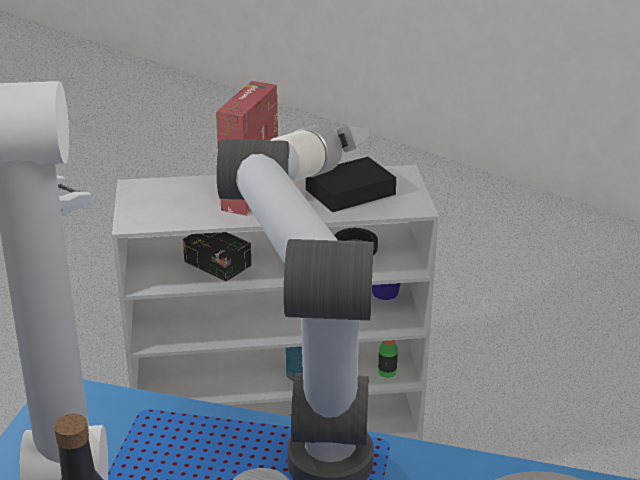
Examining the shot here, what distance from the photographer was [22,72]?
489.4 cm

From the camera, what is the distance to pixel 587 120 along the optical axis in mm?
3678

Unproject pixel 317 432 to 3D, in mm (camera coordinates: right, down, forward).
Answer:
(-3, 234, 1264)

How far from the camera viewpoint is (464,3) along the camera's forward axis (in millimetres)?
3798

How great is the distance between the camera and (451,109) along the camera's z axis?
13.221 ft

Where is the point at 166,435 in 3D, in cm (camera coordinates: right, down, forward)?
(-20.6, 26.2, 139.3)

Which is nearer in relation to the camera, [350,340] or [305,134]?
[350,340]

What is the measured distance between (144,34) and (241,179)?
3.786m

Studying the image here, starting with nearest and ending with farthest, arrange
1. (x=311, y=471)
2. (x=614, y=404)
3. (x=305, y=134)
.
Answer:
1. (x=311, y=471)
2. (x=305, y=134)
3. (x=614, y=404)

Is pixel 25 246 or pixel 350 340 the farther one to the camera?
pixel 350 340

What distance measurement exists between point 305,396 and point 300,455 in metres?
0.095

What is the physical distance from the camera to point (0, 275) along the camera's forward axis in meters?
3.399

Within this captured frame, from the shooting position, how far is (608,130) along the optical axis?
364.2cm

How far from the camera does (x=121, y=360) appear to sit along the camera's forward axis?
3.015 metres

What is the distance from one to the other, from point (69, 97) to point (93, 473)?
3862 millimetres

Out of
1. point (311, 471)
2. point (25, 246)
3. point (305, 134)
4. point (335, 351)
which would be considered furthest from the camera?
point (305, 134)

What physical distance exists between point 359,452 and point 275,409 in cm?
128.9

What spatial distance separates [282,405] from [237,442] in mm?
1225

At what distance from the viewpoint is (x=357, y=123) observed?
171.81 inches

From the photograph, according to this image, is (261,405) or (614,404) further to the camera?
(614,404)

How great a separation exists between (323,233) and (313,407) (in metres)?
0.228

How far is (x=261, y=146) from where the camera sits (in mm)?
1418

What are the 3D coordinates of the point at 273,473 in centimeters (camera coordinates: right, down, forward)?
(-5.3, 26.4, 117.7)
